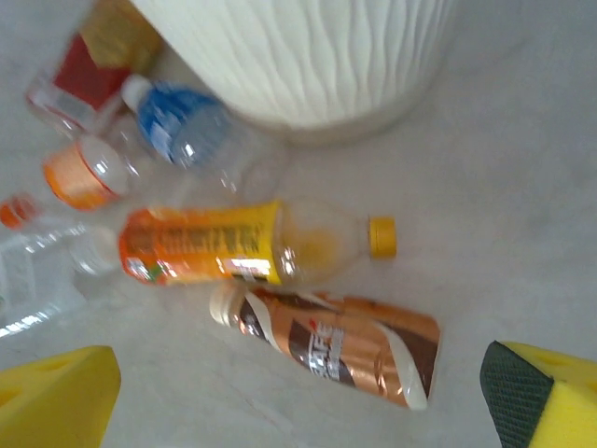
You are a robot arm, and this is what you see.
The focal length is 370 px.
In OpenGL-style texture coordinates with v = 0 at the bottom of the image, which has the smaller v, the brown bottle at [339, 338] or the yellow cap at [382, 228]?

the brown bottle

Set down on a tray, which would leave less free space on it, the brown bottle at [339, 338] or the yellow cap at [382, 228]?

the brown bottle

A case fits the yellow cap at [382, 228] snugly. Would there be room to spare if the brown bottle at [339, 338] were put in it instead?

no

